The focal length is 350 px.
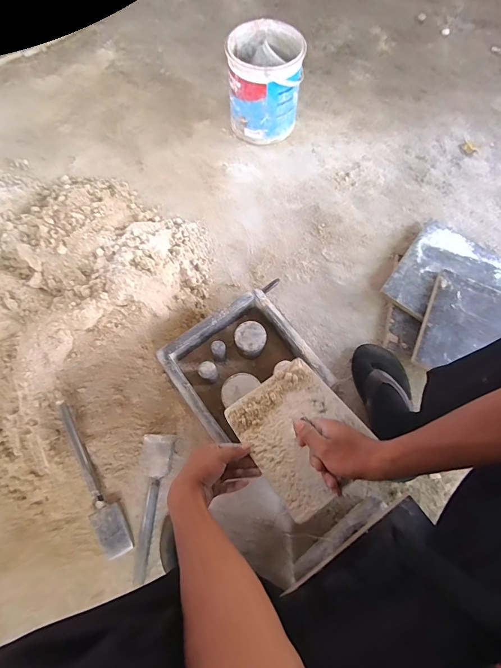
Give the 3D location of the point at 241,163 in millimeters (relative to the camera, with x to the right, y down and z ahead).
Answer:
(-24, -441, 893)

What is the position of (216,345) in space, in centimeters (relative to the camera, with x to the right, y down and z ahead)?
(-6.4, 2.2, 64.7)

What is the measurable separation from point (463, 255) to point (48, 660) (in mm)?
952

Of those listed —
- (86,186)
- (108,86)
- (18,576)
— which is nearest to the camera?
(18,576)

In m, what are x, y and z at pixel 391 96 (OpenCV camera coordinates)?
(0.401, -0.678, 0.983)

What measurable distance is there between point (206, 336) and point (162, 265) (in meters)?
0.202

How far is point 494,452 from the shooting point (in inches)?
12.97

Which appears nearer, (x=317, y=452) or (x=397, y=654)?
(x=397, y=654)

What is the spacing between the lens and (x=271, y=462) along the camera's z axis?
52.5 centimetres

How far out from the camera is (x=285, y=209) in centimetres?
86.9

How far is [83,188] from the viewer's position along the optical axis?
862 millimetres

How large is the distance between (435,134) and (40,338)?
1100 mm

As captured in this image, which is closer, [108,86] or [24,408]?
[24,408]

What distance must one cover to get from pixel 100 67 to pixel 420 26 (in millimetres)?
1000

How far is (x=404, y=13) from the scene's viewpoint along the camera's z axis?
110.0 cm

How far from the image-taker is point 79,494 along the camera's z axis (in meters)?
0.665

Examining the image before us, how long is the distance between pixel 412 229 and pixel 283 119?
1.388ft

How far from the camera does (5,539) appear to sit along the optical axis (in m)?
0.656

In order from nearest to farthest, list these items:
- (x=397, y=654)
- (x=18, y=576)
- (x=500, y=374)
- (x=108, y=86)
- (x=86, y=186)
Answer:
(x=397, y=654) < (x=500, y=374) < (x=18, y=576) < (x=86, y=186) < (x=108, y=86)

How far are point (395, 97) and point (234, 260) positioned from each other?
2.250 feet

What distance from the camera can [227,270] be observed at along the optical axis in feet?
2.715

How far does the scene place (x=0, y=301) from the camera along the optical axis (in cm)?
74.4

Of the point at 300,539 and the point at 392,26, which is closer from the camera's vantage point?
the point at 300,539
